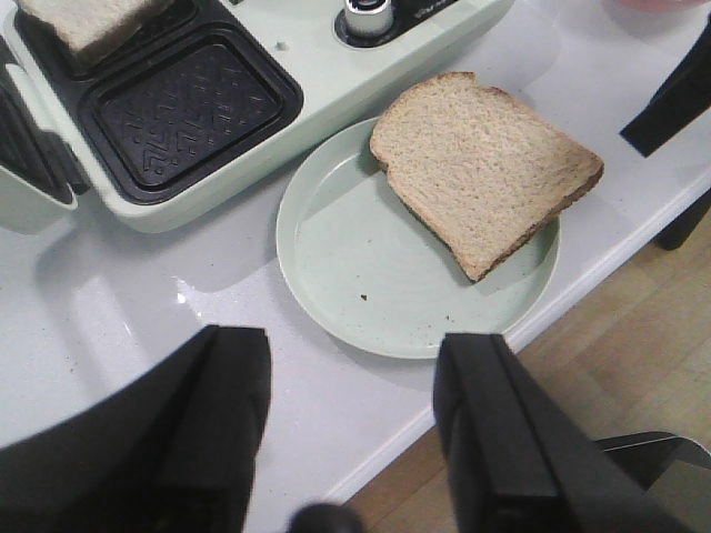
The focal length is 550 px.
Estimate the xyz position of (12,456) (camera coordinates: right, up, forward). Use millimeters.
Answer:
(-43, -26, 68)

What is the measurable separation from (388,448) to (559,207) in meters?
0.183

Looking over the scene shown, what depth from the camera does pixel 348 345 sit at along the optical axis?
35.0cm

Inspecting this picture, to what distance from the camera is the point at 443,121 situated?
40.3cm

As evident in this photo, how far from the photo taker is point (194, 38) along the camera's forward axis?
1.332 feet

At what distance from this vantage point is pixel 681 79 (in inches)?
10.66

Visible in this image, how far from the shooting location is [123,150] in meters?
0.368

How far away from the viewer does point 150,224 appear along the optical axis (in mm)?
349

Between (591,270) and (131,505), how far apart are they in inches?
13.55

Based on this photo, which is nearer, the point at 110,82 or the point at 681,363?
the point at 110,82

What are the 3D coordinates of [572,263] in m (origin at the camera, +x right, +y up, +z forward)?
(0.143, -0.013, 0.364)

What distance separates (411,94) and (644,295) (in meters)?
0.908

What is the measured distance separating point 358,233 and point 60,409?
221 millimetres

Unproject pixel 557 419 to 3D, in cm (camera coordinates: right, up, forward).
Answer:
(3.1, -2.7, 8.6)

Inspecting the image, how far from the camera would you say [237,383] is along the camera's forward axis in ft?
0.314

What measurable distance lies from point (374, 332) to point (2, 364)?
0.810ft

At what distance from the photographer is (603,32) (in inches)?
17.87

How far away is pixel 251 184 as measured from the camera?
0.382 metres

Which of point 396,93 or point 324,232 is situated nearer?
point 324,232

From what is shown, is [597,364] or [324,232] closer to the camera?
[324,232]

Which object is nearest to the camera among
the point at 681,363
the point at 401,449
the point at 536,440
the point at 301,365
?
the point at 536,440

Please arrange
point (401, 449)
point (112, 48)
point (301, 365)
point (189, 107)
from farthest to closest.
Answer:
1. point (112, 48)
2. point (189, 107)
3. point (301, 365)
4. point (401, 449)

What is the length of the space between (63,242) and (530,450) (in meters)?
0.406
